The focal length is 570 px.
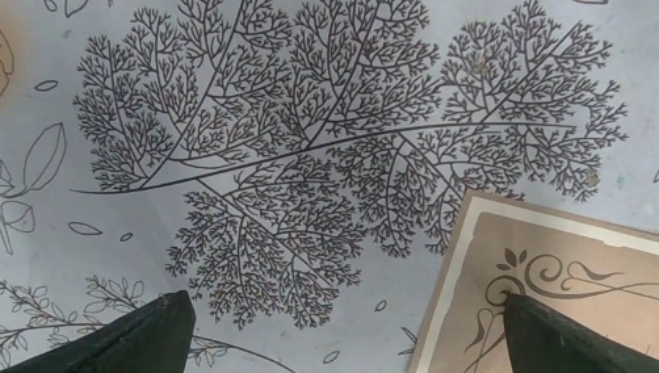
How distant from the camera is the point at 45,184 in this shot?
15.0 centimetres

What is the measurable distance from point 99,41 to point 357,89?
6.2 cm

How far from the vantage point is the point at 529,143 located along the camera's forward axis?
0.137 meters

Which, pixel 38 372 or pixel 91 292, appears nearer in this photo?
pixel 38 372

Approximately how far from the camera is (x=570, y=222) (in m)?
0.141

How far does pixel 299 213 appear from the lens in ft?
0.479

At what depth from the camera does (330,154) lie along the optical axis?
0.141 meters

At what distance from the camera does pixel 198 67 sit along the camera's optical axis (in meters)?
0.139

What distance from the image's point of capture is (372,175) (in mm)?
142

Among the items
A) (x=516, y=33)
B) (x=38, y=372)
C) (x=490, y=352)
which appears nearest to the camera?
(x=38, y=372)

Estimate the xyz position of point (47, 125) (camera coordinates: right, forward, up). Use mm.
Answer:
(-70, 145, 15)

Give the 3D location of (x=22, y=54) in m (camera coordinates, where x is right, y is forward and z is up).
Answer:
(-0.074, 0.141, 0.031)

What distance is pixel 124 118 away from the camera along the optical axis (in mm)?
143

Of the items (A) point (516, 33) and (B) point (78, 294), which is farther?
(B) point (78, 294)

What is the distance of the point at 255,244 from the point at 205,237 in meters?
0.013

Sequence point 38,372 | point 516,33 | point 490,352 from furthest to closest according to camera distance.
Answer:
point 490,352 > point 516,33 > point 38,372

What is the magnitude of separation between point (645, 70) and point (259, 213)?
3.90 inches

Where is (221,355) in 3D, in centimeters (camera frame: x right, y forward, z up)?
(-3.1, 15.9, -4.8)

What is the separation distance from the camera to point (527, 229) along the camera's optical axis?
142 millimetres

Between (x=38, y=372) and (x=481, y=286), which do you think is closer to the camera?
(x=38, y=372)

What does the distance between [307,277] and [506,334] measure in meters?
0.055

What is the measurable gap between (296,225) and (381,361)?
0.047m
